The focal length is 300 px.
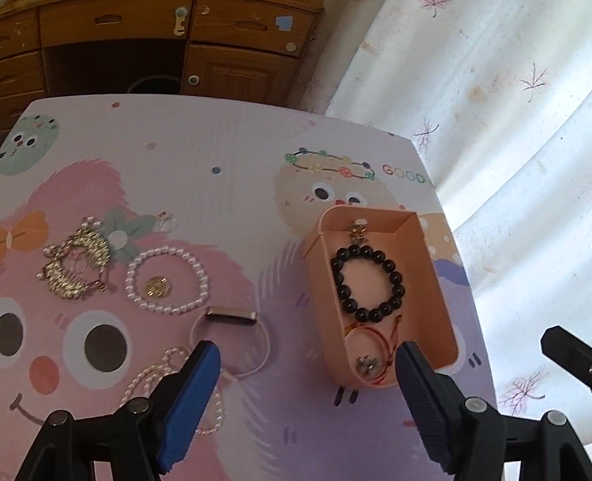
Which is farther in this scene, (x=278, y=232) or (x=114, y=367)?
(x=278, y=232)

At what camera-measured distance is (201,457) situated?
0.190m

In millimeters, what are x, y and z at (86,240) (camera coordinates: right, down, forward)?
(-207, -3, 248)

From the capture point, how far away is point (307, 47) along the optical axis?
781 mm

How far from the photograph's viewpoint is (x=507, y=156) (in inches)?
13.32

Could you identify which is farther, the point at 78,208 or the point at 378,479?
the point at 78,208

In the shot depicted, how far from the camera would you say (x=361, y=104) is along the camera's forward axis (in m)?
0.580

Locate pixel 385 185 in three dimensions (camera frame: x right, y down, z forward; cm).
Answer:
(13.0, -8.2, 42.2)

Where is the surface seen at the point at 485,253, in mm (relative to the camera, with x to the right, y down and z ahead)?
(250, 13, 342)

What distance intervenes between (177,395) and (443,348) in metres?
0.285

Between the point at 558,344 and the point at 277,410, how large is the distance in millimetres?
220

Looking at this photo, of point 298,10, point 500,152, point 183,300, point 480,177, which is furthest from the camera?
point 298,10

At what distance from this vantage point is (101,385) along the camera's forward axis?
193 millimetres

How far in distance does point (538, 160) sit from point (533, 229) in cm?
8.3

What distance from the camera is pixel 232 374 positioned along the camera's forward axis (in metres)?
0.235

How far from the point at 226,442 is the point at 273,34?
36.21 inches

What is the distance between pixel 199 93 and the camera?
0.861m

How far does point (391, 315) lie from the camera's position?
0.308 meters

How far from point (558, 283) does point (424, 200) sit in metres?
0.239

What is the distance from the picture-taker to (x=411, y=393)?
0.086 metres

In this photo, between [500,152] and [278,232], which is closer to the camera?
[278,232]

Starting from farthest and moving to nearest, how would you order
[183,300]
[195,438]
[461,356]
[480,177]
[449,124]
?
[449,124]
[480,177]
[461,356]
[183,300]
[195,438]

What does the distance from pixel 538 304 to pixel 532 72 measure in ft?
1.033
